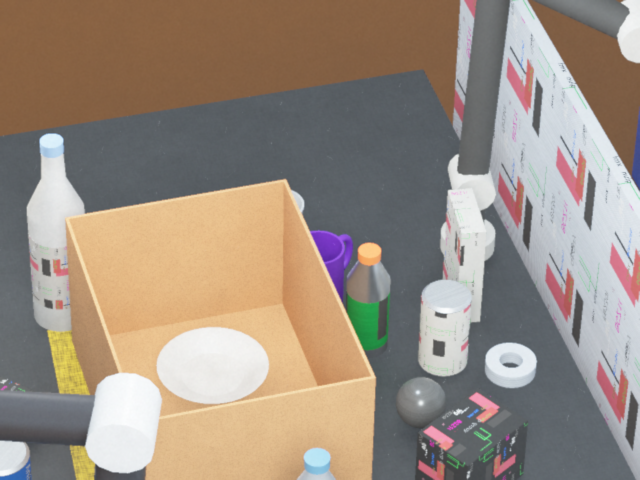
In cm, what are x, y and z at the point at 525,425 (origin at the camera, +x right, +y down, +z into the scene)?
(26.1, 23.6, 344.4)

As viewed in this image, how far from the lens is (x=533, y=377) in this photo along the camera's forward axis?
364.5cm

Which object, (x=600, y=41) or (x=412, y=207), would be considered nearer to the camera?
(x=412, y=207)

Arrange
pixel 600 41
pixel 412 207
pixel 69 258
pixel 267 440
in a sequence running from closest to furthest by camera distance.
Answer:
pixel 267 440, pixel 69 258, pixel 412 207, pixel 600 41

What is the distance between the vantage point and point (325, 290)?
3.48 m

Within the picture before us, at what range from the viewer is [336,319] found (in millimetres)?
3450

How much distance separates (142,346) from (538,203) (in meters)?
0.63

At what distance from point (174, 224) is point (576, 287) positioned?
0.60 meters

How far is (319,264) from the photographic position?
3488 millimetres

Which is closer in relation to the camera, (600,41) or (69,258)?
(69,258)

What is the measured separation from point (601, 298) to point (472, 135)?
0.28m

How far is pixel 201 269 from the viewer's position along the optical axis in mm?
3664

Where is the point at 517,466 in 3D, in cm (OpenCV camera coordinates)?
(25.4, 29.1, 348.3)

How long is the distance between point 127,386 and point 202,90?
7.677ft

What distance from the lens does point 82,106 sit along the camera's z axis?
17.367ft

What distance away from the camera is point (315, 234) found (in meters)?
3.73

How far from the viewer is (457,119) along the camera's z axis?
13.934 ft
